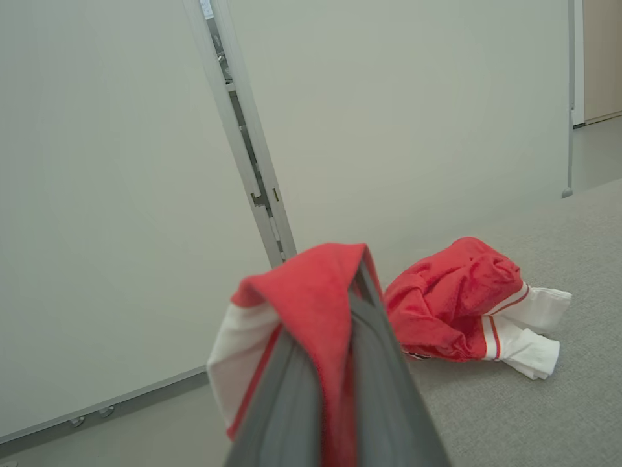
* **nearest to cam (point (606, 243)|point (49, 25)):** point (606, 243)
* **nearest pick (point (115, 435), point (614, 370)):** point (614, 370)
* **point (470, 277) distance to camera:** 29.4 cm
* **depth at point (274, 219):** 83.6 cm
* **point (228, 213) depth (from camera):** 80.6 cm
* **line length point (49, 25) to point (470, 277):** 87.0 cm
